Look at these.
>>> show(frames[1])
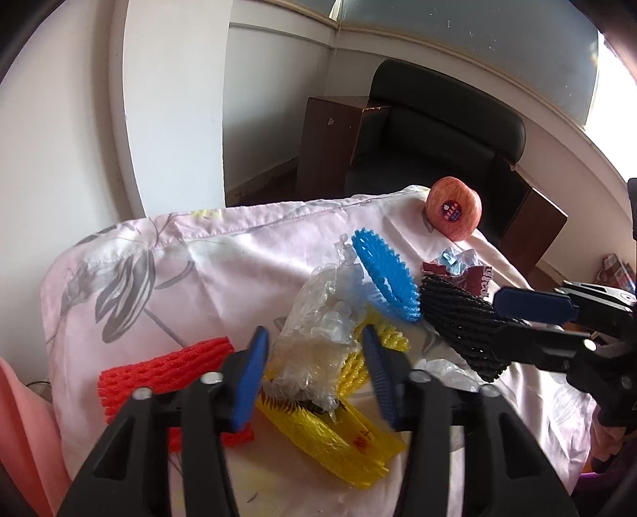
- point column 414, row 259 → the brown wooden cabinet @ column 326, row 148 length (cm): 60.2
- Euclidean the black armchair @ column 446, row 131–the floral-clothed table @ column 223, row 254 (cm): 111.9
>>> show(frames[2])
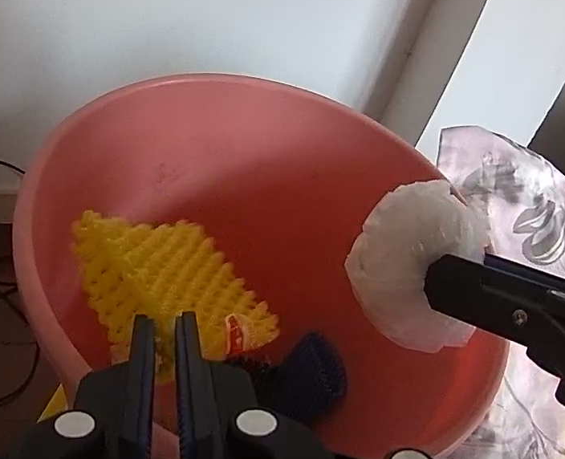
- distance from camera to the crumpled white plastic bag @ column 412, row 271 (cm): 16.3
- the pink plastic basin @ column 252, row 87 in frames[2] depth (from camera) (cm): 27.8
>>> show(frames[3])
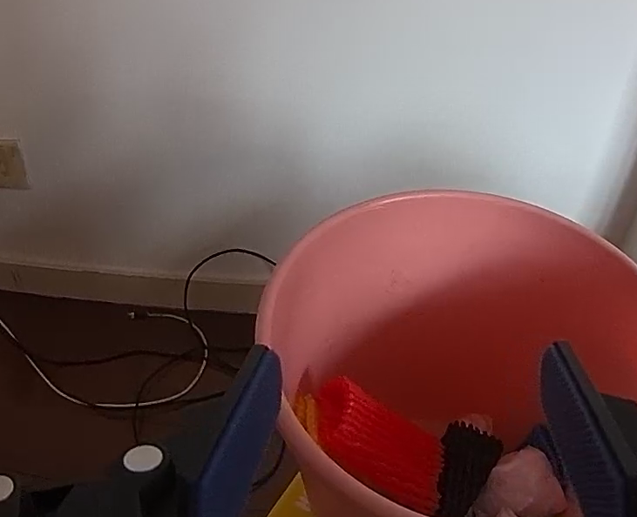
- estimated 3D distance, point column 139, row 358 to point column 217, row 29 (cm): 53.5
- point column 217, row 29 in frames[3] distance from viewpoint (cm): 62.8
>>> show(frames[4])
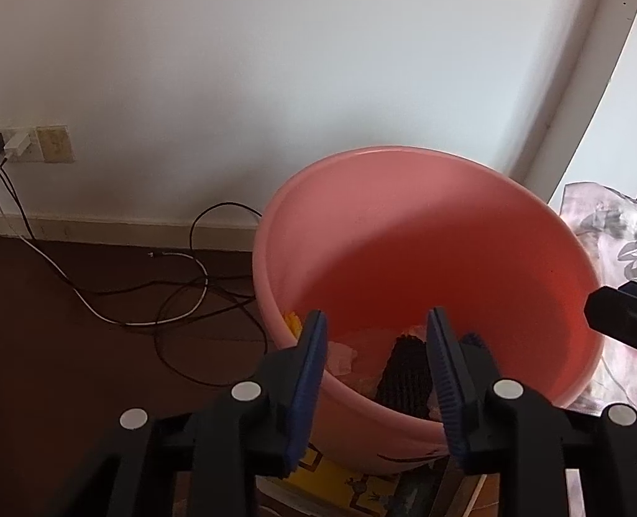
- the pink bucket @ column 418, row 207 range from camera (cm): 31.7
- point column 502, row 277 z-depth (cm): 29.9
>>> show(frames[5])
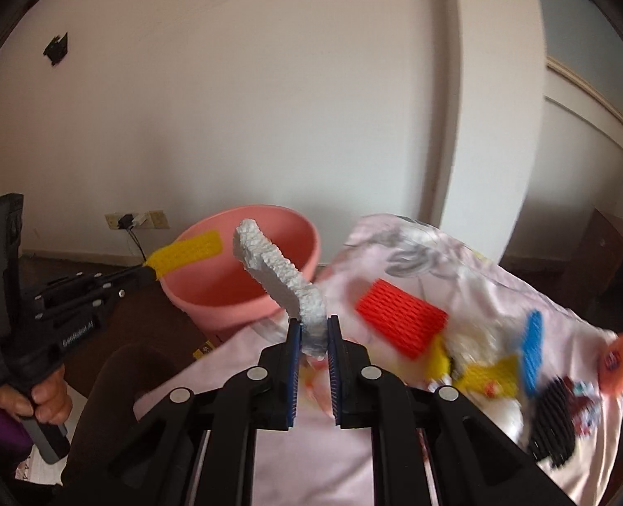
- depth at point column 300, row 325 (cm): 11.9
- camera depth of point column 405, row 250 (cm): 34.7
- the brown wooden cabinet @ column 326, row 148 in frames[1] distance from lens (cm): 71.0
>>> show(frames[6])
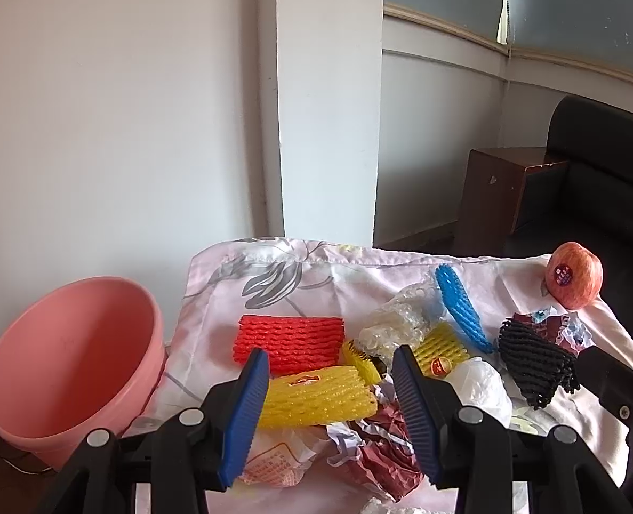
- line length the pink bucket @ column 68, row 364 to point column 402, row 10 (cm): 121.0
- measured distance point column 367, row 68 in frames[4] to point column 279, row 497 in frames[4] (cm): 71.0
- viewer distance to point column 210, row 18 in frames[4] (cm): 51.3
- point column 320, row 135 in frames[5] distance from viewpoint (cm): 66.9
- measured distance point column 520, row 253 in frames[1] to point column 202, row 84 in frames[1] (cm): 103.2
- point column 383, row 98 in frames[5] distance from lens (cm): 57.2
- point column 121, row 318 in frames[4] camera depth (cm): 74.0
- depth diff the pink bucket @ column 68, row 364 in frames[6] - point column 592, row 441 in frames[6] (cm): 15.1
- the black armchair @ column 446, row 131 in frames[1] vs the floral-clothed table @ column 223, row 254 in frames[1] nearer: floral-clothed table
